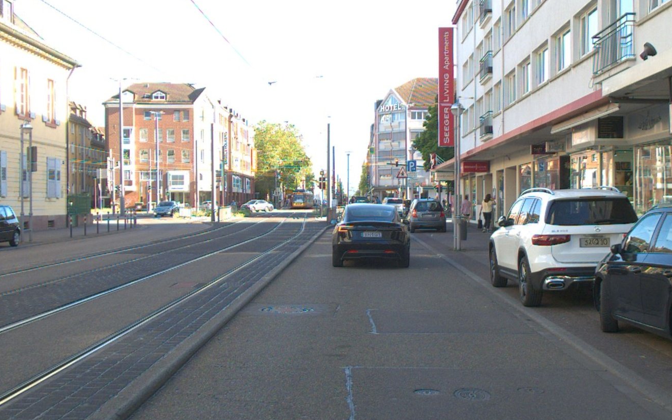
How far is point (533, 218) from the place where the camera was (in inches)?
492

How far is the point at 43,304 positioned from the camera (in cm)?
1188

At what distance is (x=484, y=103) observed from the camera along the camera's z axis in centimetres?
4308

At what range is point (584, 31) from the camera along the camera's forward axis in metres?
24.9

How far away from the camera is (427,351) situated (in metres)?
8.55

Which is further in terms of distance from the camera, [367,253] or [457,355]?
[367,253]

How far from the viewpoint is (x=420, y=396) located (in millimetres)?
6555

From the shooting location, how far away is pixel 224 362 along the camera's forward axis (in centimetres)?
790

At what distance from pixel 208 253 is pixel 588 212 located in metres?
13.9

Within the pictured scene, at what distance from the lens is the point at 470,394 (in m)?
6.62

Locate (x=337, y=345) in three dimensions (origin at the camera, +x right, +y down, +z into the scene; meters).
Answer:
(0.01, 1.37, 8.78)

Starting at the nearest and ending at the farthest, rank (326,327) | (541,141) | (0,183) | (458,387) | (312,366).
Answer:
(458,387), (312,366), (326,327), (541,141), (0,183)

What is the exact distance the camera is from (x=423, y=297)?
1308 centimetres

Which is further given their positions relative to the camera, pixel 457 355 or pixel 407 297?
pixel 407 297

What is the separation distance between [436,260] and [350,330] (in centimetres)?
1212

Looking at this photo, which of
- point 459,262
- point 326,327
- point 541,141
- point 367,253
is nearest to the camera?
point 326,327

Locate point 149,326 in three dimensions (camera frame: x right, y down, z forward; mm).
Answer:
(-2148, 1279, 9663)

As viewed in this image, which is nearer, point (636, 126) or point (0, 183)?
point (636, 126)

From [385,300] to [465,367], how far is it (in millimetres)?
5089

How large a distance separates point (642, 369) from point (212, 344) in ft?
14.1

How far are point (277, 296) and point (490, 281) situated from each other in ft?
14.3

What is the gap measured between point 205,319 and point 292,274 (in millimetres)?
7152

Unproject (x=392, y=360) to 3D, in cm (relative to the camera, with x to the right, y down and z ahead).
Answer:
(55, 138, 799)
